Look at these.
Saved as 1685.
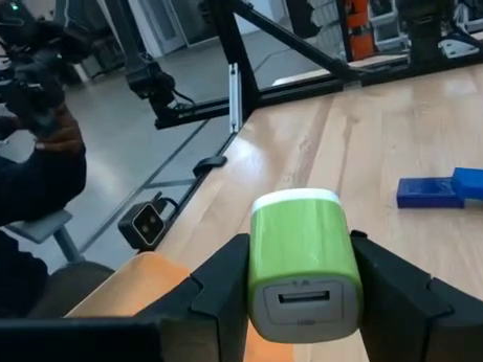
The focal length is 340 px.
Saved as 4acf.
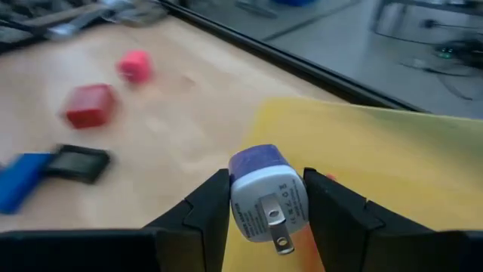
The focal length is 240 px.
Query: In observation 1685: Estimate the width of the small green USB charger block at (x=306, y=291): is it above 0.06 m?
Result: No.
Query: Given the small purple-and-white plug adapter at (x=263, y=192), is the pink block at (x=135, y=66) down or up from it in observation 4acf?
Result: up
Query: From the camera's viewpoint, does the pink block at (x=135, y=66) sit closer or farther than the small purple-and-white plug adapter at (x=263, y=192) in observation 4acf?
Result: farther
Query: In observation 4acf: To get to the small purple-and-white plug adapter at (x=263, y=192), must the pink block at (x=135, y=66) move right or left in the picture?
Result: right
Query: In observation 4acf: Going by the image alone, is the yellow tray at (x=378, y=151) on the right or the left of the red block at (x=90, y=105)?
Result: right
